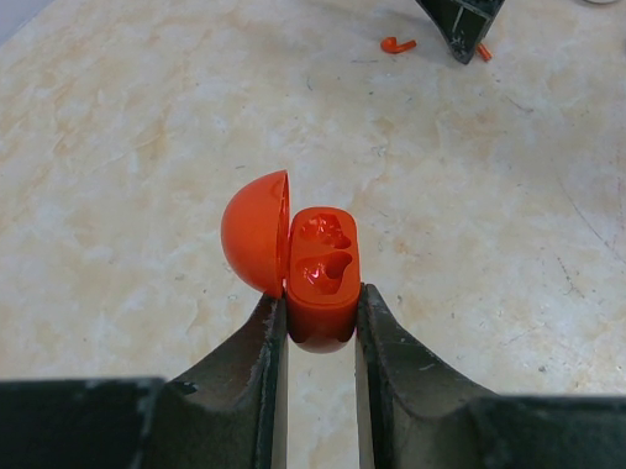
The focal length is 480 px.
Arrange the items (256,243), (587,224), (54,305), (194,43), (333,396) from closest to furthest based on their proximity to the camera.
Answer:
(256,243) → (333,396) → (587,224) → (54,305) → (194,43)

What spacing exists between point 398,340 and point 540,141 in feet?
1.079

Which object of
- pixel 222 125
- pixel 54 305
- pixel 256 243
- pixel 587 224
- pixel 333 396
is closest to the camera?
pixel 256 243

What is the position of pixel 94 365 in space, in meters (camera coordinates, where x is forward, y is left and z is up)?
(0.352, 0.159, -0.096)

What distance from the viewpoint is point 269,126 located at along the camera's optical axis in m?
0.425

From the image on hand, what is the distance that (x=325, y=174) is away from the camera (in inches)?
15.51

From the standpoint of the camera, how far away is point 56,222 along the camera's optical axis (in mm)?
413

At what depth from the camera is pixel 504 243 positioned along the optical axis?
345 mm

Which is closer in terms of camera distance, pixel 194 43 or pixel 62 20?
pixel 194 43

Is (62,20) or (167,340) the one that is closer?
(167,340)

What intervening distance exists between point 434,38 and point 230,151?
8.44 inches

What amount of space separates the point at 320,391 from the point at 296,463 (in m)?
0.046

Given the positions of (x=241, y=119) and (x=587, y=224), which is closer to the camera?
(x=587, y=224)

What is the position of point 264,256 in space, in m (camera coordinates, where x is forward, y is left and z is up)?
(0.121, 0.012, -0.005)

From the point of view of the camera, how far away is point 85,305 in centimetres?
37.5

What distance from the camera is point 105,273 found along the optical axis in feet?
1.261

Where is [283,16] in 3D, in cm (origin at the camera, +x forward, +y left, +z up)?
(48.5, 3.0, 21.9)

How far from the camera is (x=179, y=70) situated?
47.2 centimetres

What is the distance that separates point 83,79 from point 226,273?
0.906ft

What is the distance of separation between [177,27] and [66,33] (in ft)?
0.422

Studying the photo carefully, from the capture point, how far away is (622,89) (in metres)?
0.387

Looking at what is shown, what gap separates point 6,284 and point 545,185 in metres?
0.433

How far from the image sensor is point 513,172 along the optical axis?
14.53 inches
